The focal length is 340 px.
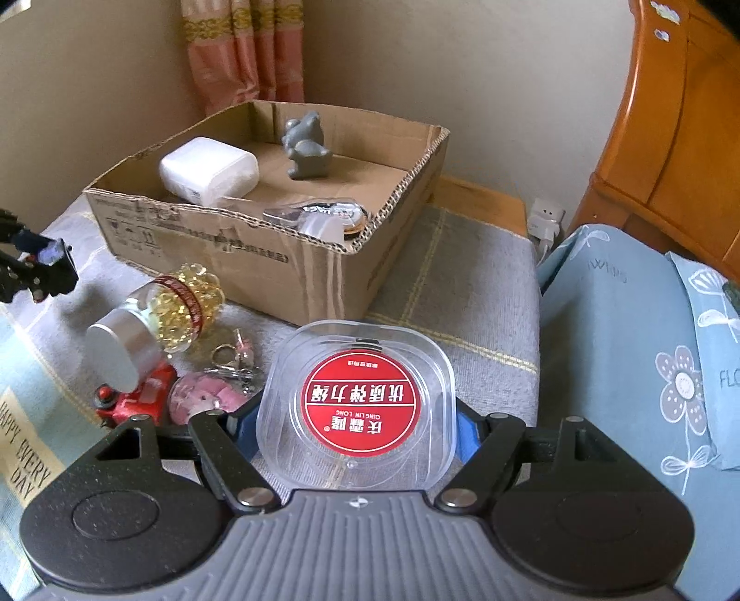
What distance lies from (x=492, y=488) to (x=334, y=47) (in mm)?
988

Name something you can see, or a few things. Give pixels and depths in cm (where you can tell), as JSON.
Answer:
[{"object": "open cardboard box", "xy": [259, 258], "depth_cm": 18.9}, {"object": "red round label", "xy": [361, 407], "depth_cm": 11.1}, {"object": "red toy car", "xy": [134, 400], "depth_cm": 15.3}, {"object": "pink keyring", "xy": [208, 397]}, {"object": "white container", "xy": [208, 168], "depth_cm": 26.0}, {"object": "silver lid", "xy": [126, 348], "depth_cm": 13.1}]

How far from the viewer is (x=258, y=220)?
0.565 feet

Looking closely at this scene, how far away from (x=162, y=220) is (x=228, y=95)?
0.591 metres

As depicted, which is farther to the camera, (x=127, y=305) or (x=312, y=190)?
(x=312, y=190)

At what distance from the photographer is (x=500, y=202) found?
360mm

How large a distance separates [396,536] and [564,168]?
90.5cm

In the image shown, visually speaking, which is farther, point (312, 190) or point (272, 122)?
point (272, 122)

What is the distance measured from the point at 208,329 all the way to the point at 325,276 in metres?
0.102

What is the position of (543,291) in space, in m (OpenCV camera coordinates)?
(0.413, -0.057, 0.687)

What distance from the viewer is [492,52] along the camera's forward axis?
56.3cm

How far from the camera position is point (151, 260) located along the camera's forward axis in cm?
24.2

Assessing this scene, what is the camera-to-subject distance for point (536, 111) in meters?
0.619

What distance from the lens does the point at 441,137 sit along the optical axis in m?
0.288

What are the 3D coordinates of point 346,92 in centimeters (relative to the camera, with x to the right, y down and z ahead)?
(-3.2, -61.3, 79.4)

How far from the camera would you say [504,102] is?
2.110ft

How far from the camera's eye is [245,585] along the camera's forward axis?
0.035 meters

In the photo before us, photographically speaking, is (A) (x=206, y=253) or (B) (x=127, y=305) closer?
(B) (x=127, y=305)
